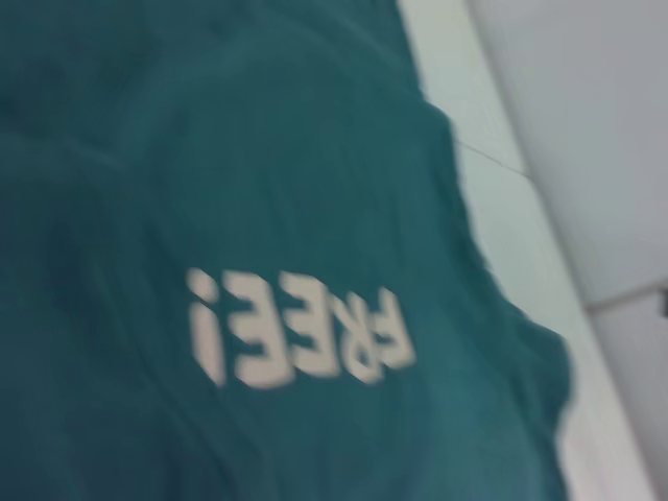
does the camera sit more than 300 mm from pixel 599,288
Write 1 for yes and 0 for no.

1

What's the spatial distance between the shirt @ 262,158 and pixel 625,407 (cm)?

56.8 cm.

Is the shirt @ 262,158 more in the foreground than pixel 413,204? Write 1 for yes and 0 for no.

1

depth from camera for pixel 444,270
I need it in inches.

18.5 in.

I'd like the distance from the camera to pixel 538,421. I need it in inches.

18.5 in.

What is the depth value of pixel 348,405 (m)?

0.322 m.

